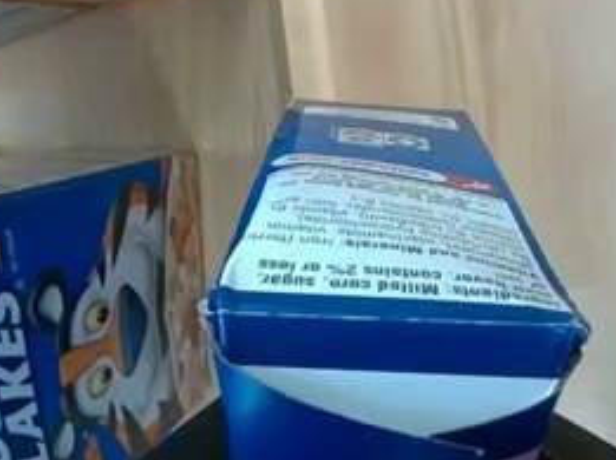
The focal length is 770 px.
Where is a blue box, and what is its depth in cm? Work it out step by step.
Pixel: (402, 329)
Edges: (224, 403), (549, 407)
Size in pixels = √((549 − 224)² + (407 − 403)²) = 325 px
Real size ≈ 3.3 cm
Distance = focal length × real size / size in pixels = 770 × 3.3 / 325 = 7.8 cm
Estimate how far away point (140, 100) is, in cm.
20.9
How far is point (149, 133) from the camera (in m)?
0.211
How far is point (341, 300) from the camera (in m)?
0.074
